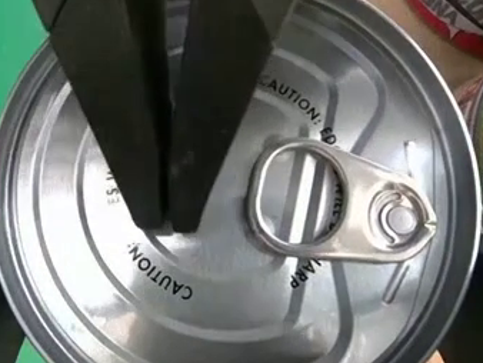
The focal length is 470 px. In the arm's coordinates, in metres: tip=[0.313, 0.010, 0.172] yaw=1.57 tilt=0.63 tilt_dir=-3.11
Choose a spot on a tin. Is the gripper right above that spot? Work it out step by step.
Tin: at (182, 322)
Spot straight below the gripper: (233, 236)
Offset right in the image ~ -0.011 m
Offset up in the image ~ -0.017 m
Image right, in the arm's axes = (cos(yaw), sin(yaw)) = (cos(1.57), sin(1.57)) = (0.001, 1.000)
Image up, in the arm's axes = (-sin(yaw), cos(yaw)) = (-1.000, 0.001)
Move = offset right * image right + offset up * image up = -0.011 * (0.001, 1.000) + (-0.017) * (-1.000, 0.001) = (0.017, -0.011) m
Target = tip + move = (0.313, 0.010) + (0.017, -0.011) = (0.330, -0.001) m
Length of the move = sqrt(0.017**2 + (-0.011)**2) = 0.02025 m
Lined up (within 0.02 m)? 0.02025 >= 0.02, so no
